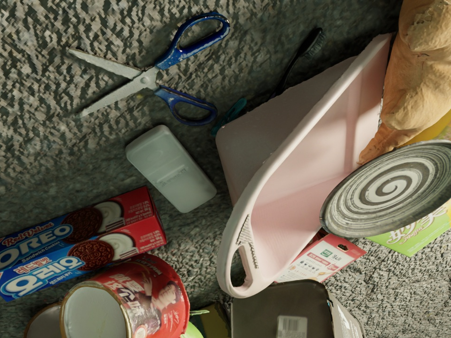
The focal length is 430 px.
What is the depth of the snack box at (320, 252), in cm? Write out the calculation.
Edge pixels: (323, 229), (275, 282)
Physical size ≈ 11.2 cm
Apparent size = √((323 − 275)² + (282 − 229)²) = 72 px
Distance = focal length × physical size ÷ apparent size = 430 × 11.2 ÷ 72 = 66.9 cm
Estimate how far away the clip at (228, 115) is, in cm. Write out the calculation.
Edge pixels: (246, 99), (212, 135)
Physical size ≈ 5.5 cm
Apparent size = √((246 − 212)² + (135 − 99)²) = 50 px
Distance = focal length × physical size ÷ apparent size = 430 × 5.5 ÷ 50 = 47.3 cm
